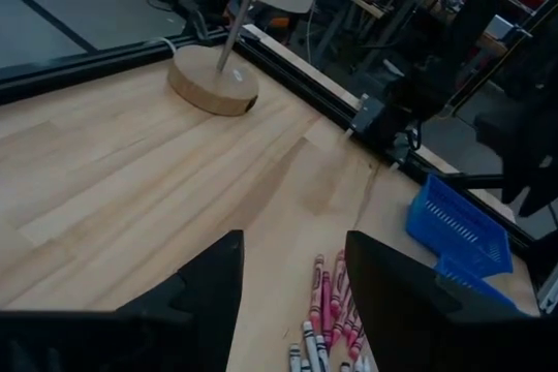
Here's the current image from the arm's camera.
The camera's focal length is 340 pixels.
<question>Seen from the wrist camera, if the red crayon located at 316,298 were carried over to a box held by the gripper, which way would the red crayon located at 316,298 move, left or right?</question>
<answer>left</answer>
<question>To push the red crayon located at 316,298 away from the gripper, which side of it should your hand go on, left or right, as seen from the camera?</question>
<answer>left</answer>
